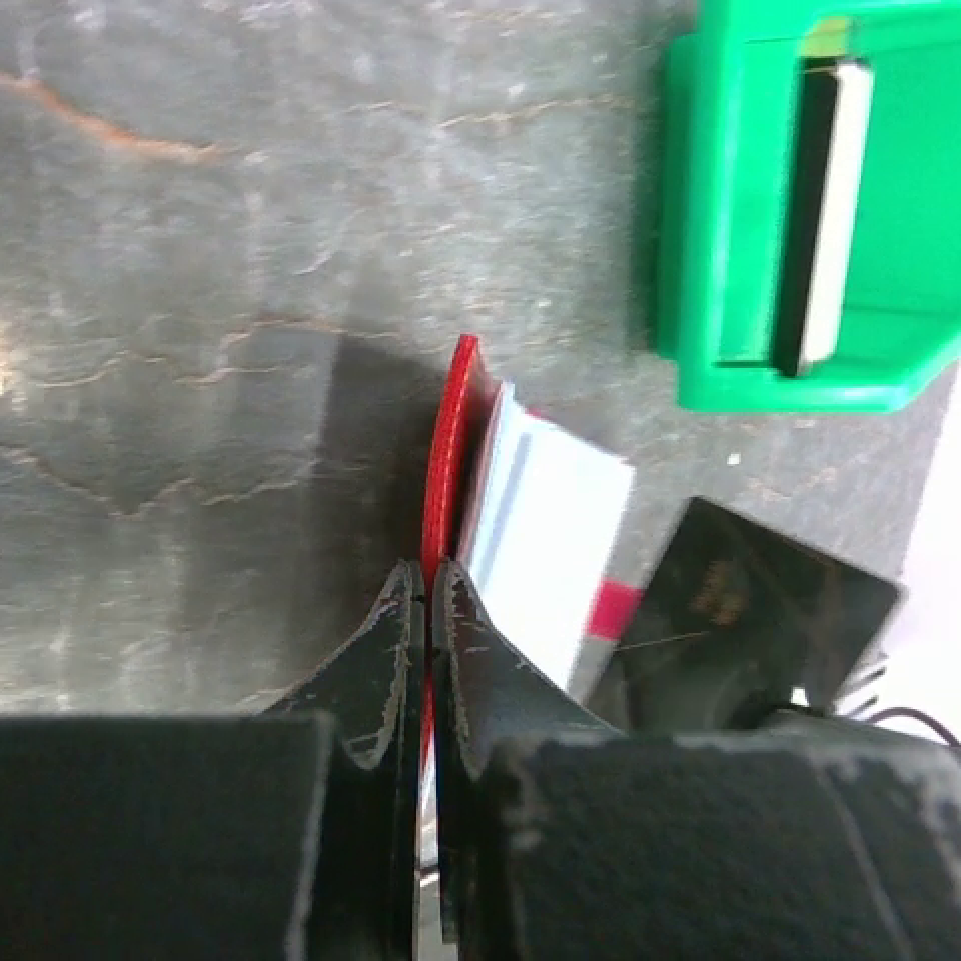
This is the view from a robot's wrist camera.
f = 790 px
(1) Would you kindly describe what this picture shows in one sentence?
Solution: A dark gripper holds a thin red item beside white and black flat objects on a grey, marble-patterned surface, with a green bin nearby.
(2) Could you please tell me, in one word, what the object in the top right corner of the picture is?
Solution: Bin
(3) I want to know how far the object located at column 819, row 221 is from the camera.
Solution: 22.5cm
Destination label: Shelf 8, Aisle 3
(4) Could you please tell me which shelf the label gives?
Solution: The label gives shelf 8.
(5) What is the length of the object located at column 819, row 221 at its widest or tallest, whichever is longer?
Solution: 8.7cm
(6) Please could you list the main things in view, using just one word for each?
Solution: Gripper, bin, surface, cable
